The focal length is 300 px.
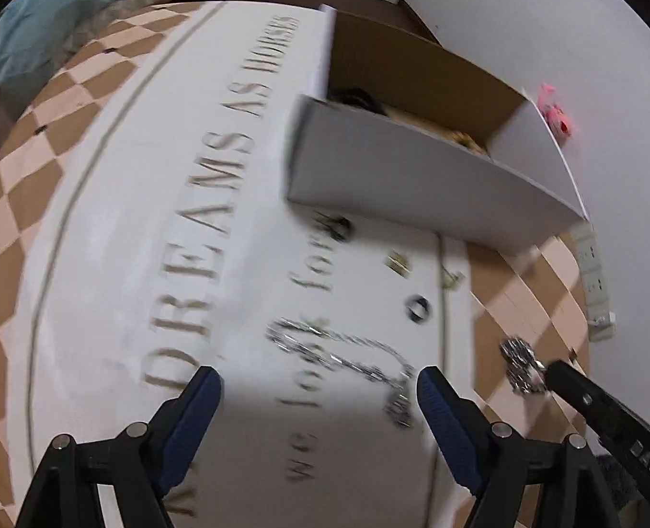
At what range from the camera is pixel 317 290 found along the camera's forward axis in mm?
143

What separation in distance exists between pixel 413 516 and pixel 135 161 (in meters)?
0.259

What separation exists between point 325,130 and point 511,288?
16.8 cm

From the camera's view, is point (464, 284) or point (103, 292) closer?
point (103, 292)

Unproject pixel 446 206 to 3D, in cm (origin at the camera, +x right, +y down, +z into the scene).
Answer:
(6.6, -3.2, 14.8)

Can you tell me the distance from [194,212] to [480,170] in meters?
0.141

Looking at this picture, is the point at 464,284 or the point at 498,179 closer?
the point at 498,179

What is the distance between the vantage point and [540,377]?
16.3 centimetres

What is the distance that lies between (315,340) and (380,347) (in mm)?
33

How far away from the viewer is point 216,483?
98 millimetres

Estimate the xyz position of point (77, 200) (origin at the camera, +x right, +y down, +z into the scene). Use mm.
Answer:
(-144, -42, 124)

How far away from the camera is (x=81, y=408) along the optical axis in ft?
0.296

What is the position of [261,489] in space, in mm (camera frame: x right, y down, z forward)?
(-28, 101, 102)

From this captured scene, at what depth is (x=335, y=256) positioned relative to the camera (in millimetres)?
152

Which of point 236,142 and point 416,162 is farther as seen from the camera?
point 236,142

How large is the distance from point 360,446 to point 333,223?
11.6 cm

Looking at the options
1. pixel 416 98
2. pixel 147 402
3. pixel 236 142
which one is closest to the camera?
pixel 147 402

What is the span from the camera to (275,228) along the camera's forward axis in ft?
0.489

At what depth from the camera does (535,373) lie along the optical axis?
16.3cm

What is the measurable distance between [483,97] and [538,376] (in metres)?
0.220

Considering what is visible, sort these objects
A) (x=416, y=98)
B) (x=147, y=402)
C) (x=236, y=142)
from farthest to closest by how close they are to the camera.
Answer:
(x=416, y=98), (x=236, y=142), (x=147, y=402)

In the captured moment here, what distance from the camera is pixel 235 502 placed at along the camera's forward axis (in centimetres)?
9.6

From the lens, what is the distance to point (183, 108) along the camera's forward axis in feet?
0.539
